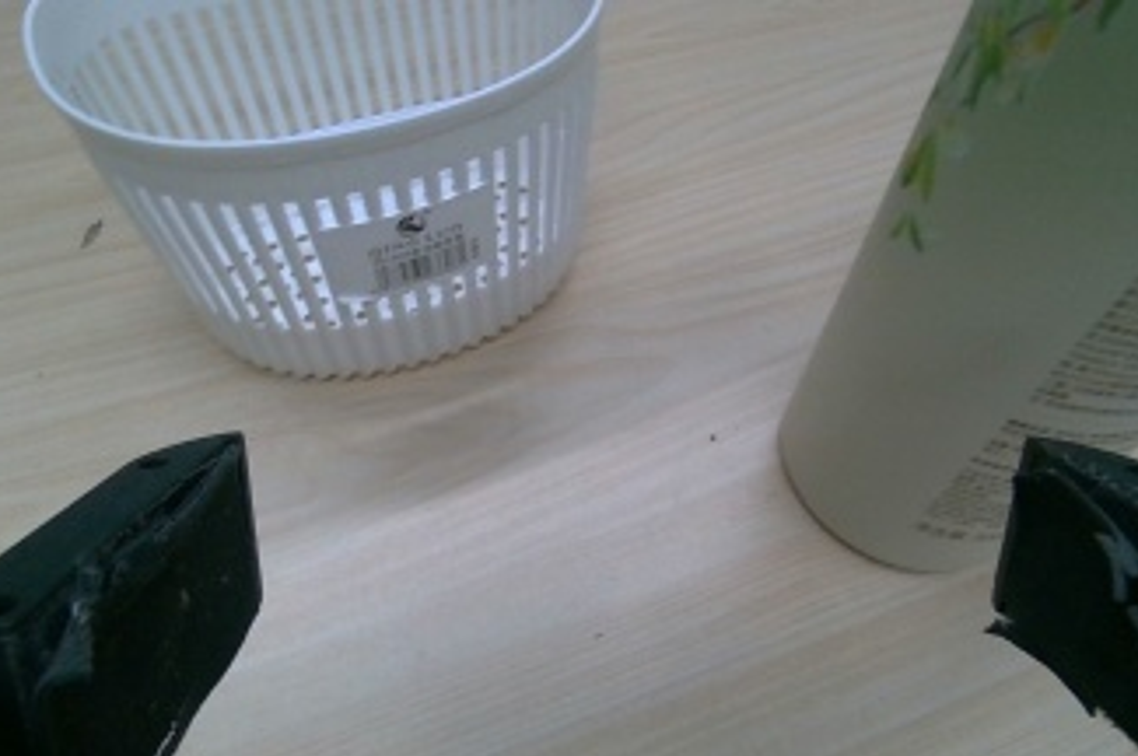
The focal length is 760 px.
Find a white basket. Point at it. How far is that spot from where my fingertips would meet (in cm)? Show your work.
Where the fingertips would meet: pixel (621, 470), depth ≈ 11.4 cm
White basket: pixel (337, 141), depth ≈ 17.7 cm
Ahead = object depth - fingertip depth = 17.7 - 11.4 = 6.3 cm
Right of the fingertips ≈ -6.1 cm
Down from the fingertips ≈ -7.2 cm
Distance = √(ahead² + right² + down²) = √(6.3² + (-6.1)² + (-7.2)²) = 11.3 cm
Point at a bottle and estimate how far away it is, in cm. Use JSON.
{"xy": [1073, 278], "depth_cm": 13.1}
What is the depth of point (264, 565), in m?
0.225
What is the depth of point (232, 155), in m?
0.176
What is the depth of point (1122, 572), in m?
0.072
